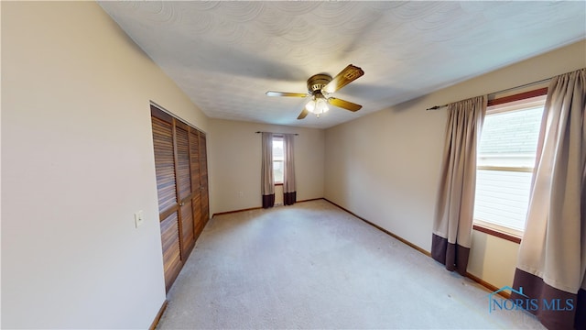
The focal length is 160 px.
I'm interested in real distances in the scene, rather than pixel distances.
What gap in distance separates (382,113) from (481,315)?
2.59 meters

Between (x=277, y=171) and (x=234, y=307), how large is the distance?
114 inches

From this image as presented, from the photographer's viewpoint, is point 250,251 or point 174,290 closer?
point 174,290

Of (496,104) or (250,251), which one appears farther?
(250,251)

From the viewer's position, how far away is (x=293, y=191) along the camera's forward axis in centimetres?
416

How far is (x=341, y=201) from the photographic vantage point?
3.94 m

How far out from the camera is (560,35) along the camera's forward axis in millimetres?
1124

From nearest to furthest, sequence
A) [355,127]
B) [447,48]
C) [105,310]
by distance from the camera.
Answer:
[105,310]
[447,48]
[355,127]

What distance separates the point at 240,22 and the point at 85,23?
76 centimetres

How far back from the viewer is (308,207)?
3980mm

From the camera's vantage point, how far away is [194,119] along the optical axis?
2.46m

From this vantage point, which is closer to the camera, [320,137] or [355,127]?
[355,127]

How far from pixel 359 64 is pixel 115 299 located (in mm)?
2445

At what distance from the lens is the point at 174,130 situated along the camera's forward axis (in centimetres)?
183

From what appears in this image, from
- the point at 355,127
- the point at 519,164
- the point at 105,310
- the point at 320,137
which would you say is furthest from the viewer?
the point at 320,137

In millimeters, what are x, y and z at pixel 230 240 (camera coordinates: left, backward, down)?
(1009, -2600, 1215)

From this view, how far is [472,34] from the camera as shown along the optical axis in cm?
112

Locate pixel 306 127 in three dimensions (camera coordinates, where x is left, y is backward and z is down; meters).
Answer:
(-0.35, -4.21, -0.97)

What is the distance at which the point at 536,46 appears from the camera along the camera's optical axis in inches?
48.5

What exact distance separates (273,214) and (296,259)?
159cm

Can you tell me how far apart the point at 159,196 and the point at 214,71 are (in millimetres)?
1296

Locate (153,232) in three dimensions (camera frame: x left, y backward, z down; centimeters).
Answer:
(118, -137, 57)

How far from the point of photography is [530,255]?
1.37 m
